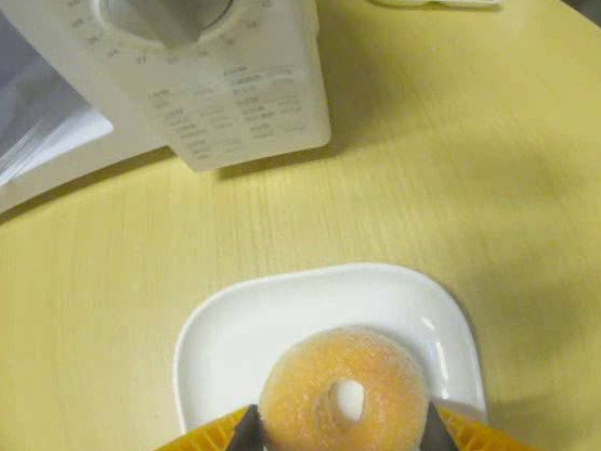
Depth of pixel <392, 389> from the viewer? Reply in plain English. From the viewpoint of this photo, pixel <392, 389> is 12.0 cm away.
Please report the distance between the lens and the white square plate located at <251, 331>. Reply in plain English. The white square plate located at <251, 331> is at a depth of 18.1 cm.
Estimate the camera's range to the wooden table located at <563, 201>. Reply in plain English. The distance from the camera to the wooden table located at <563, 201> is 17.5 cm.
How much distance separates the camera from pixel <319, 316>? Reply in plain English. Seen from the camera, pixel <319, 316> lies at a depth of 17.7 cm.
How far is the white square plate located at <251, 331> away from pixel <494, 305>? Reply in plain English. Going straight from the white square plate located at <251, 331> to pixel <494, 305> covers 13.6 cm.
